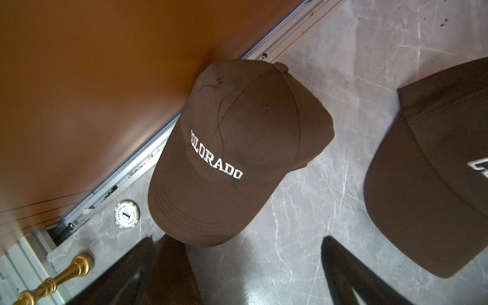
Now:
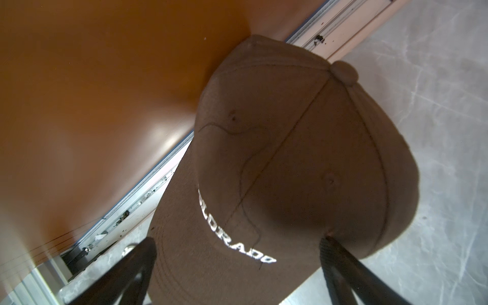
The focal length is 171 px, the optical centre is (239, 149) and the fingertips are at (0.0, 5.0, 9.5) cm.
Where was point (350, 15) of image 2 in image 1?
[282, 42]
